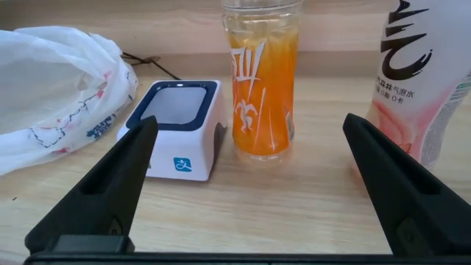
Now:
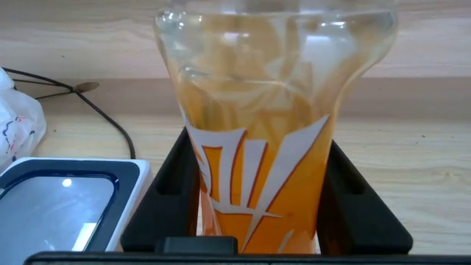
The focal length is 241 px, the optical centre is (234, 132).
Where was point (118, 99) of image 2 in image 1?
[177, 66]
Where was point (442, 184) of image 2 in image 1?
hidden
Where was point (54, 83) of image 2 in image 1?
[131, 57]
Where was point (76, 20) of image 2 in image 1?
[147, 10]
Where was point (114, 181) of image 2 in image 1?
[205, 88]
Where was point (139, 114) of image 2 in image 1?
[194, 75]
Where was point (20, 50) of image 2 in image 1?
[105, 33]
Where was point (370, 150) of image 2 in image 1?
[349, 92]
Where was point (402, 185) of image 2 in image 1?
[363, 109]
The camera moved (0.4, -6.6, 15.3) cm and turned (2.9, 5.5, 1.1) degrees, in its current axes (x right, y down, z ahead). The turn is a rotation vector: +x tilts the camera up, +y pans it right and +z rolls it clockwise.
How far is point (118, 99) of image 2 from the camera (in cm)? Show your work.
Same point in image 1: (177, 66)
Lens distortion: small
With the camera's turn undone = (177, 66) rotated by (-2.9, -5.5, -1.1) degrees = (152, 79)
Shift in x = 152 - 118 = 34 px
Pixels from centre = 152 - 234 = -82 px
Depth = (focal length · move right - pixels from centre · move ahead) / shift = (241 · 0.4 - (-82) · 15.3) / 34 = (96.4 - (-1254.6)) / 34 = 1351 / 34 = 39.7 cm
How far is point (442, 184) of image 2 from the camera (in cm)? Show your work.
Same point in image 1: hidden, so can't triangulate
Depth ≈ 21.0 cm
